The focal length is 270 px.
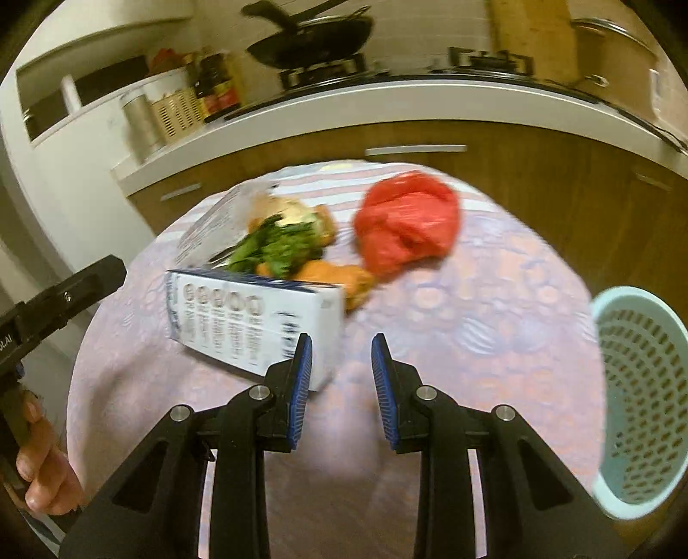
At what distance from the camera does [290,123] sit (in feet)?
1.099

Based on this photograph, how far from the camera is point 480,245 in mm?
200

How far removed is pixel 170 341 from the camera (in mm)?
205

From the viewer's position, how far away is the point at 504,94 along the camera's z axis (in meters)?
0.231

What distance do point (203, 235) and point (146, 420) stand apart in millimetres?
179

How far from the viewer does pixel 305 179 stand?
337mm

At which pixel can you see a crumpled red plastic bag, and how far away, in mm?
[406,228], 174 mm

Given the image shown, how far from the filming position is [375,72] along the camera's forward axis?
355 millimetres

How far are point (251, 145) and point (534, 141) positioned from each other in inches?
17.29

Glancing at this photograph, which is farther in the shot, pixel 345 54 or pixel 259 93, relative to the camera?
pixel 259 93

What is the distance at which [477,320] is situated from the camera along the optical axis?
0.513 feet

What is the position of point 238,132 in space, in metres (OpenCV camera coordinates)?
(-0.168, -0.238, 0.355)

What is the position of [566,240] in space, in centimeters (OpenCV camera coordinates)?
(43.0, -7.7, 37.1)

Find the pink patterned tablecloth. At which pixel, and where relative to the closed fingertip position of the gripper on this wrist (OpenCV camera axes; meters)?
[495,310], offset (0.102, -0.016, 0.029)

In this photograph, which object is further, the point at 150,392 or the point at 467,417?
the point at 150,392

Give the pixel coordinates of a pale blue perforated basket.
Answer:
[641,400]

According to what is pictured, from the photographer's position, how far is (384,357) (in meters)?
0.099

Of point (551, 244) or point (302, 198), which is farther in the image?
point (551, 244)

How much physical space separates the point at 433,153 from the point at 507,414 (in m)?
0.364

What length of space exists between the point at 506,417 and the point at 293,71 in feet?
2.462

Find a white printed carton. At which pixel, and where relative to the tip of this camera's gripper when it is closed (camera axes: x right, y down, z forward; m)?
(254,327), offset (-0.050, -0.010, 0.011)
